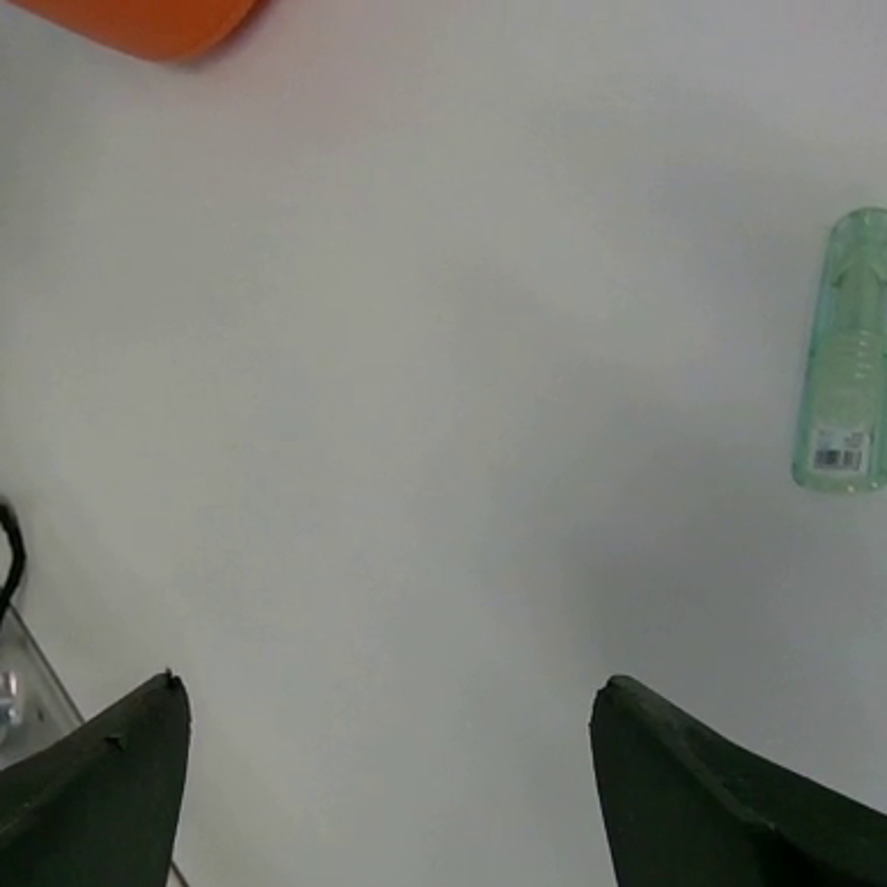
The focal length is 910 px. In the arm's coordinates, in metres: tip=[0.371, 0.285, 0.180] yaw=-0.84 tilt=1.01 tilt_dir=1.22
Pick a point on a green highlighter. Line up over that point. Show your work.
Green highlighter: pixel (853, 350)
Spot straight below the gripper: (738, 620)
Gap right in the image ≈ 0.037 m
Gap up in the image ≈ 0.085 m
Image right, in the arm's axes = (cos(yaw), sin(yaw)) = (cos(-0.84), sin(-0.84)) = (0.667, -0.745)
Image up, in the arm's axes = (-sin(yaw), cos(yaw)) = (0.745, 0.667)
Move = gap right × image right + gap up × image up = 0.037 × (0.667, -0.745) + 0.085 × (0.745, 0.667) = (0.088, 0.029) m
Target = tip + move = (0.371, 0.285) + (0.088, 0.029) = (0.459, 0.314) m
Length of the move = √(0.088² + 0.029²) = 0.093 m
Lined up to begin with (within 0.02 m)? 0.093 ≥ 0.02, so no
